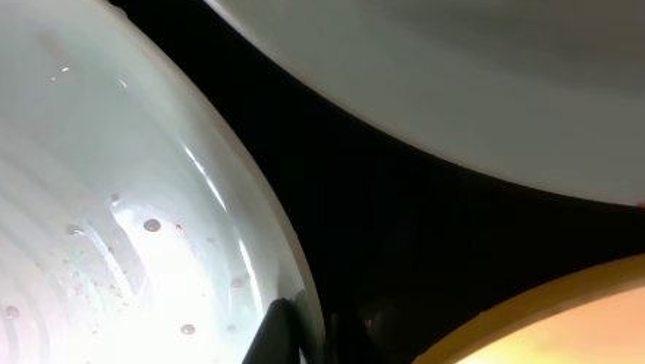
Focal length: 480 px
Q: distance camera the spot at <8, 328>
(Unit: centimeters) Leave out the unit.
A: 10.0
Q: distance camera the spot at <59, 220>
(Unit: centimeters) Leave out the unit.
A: 9.0
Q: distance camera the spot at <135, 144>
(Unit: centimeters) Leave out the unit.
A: 8.3
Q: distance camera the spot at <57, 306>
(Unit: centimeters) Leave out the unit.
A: 9.8
